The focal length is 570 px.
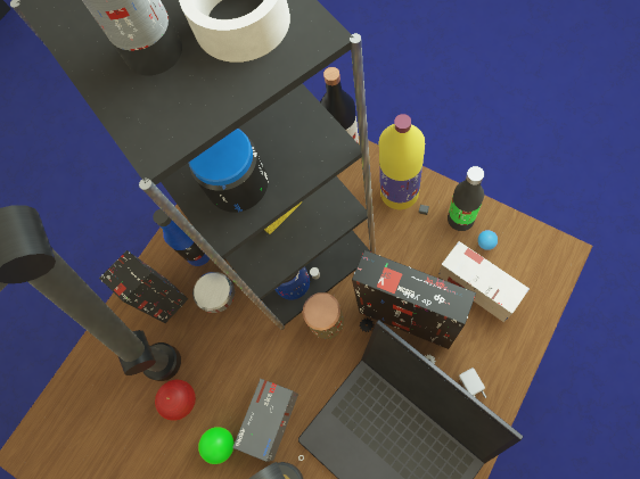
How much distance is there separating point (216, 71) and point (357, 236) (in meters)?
0.731

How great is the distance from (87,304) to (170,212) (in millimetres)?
270

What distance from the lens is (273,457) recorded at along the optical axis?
1129 mm

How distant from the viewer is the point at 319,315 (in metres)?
1.108

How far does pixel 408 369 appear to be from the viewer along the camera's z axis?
1043 millimetres

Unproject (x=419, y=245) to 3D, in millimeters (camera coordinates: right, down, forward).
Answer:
(220, 13, 1245)

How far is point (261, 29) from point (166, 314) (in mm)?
827

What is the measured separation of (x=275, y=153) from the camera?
2.633ft

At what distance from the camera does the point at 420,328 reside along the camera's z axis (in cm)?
108.6

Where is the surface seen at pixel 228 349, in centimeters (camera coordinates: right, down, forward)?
(-19.2, 23.2, 121.9)

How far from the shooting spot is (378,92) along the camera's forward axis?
2089 millimetres

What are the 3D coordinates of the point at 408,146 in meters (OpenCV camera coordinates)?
(0.162, -0.172, 1.034)

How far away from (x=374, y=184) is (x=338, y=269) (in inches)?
8.62

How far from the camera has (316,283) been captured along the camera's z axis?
123.1 centimetres

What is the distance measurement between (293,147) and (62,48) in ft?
1.036

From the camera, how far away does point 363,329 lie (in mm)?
1192

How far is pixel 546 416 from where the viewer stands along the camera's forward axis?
166.5 cm
